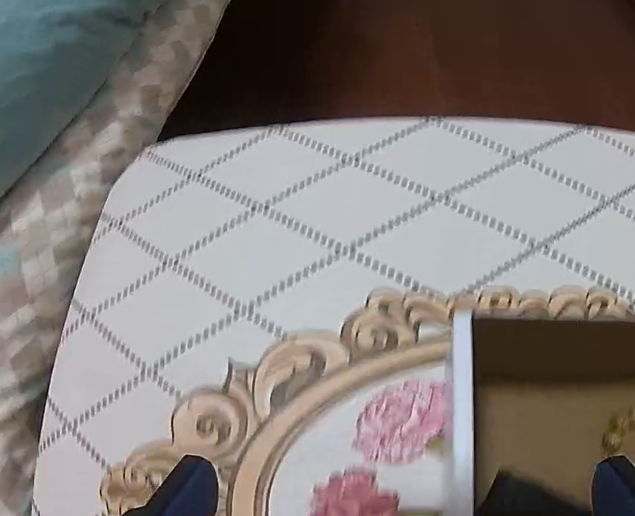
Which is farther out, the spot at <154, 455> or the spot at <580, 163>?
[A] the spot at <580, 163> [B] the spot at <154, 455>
A
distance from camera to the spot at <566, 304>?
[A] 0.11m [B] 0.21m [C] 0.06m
B
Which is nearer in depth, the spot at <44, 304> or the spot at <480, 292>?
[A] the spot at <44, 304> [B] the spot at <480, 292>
B
